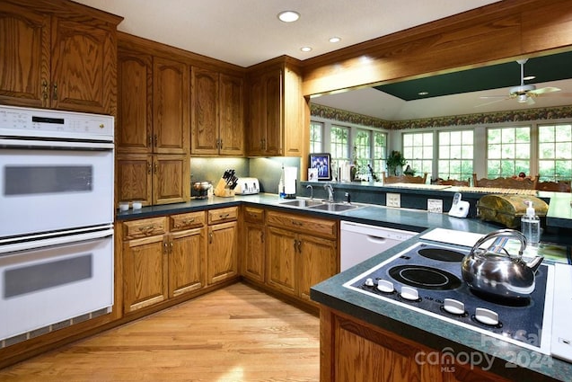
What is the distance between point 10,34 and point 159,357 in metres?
2.27

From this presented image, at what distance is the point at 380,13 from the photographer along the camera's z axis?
7.44 feet

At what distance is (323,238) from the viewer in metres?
2.60

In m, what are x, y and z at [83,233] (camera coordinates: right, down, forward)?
(-1.41, 0.29, 2.20)

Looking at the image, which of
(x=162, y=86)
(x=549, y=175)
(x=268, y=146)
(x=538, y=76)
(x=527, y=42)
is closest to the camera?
(x=527, y=42)

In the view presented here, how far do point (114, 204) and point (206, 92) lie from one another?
61.6 inches

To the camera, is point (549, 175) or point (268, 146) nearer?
point (268, 146)

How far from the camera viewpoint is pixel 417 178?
4396 mm

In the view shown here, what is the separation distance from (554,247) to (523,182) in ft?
8.36

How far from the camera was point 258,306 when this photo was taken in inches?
114

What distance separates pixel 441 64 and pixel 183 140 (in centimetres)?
239

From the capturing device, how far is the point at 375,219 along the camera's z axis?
2234 mm

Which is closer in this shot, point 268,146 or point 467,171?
point 268,146

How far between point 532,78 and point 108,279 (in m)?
6.92

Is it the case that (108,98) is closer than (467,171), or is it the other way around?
(108,98)

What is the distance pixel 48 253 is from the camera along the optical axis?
2.07 meters

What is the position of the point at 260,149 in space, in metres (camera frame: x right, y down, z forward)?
(-0.29, -0.47, 3.60)

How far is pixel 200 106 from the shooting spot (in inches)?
130

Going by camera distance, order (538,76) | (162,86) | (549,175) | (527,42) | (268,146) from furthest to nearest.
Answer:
(549,175) → (538,76) → (268,146) → (162,86) → (527,42)

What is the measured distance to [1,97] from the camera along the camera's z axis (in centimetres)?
192

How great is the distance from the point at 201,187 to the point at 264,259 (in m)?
1.04

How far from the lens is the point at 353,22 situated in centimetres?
241

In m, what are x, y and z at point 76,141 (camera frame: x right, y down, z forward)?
(-1.43, -0.34, 2.16)
